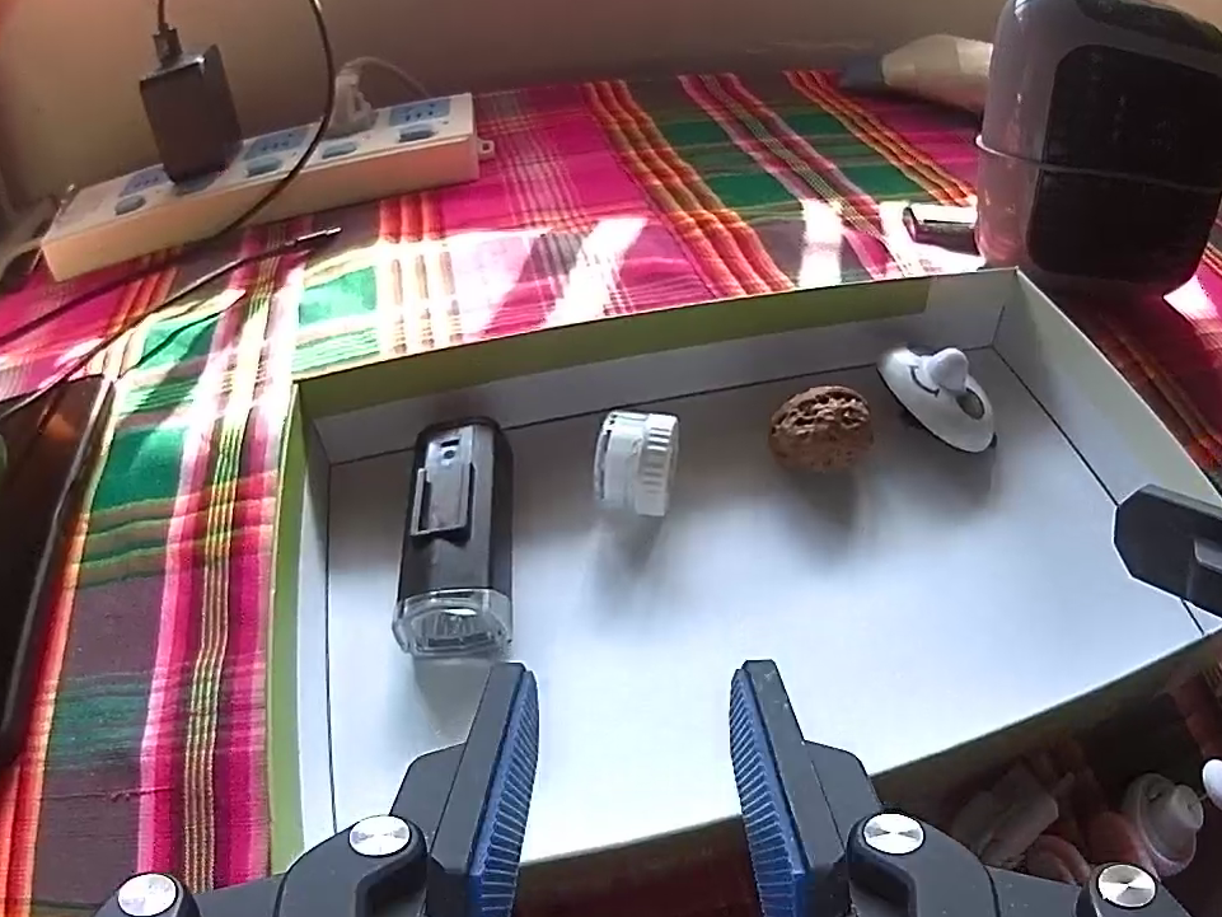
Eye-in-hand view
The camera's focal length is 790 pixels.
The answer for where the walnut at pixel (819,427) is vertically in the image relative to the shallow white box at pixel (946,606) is up.
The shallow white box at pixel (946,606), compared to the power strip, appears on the right side in the image.
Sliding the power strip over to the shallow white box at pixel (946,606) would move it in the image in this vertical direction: down.
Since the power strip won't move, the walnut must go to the left in the image to meet it.
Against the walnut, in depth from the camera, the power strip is farther.
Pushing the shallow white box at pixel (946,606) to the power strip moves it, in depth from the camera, farther
